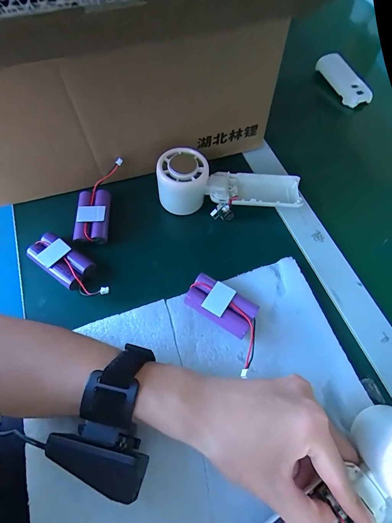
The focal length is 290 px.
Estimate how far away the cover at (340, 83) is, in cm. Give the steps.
Edge pixels: (324, 55), (368, 104)
Physical span ≈ 10.5 cm
Span in pixels = √((368 - 324)² + (104 - 55)²) = 66 px
Distance from the camera = focal length · physical span / span in pixels = 290 · 10.5 / 66 = 46.1 cm
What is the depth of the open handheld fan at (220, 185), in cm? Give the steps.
Edge pixels: (157, 186), (299, 177)
Physical span ≈ 16.2 cm
Span in pixels = √((299 - 157)² + (186 - 177)²) = 142 px
Distance from the camera = focal length · physical span / span in pixels = 290 · 16.2 / 142 = 33.1 cm
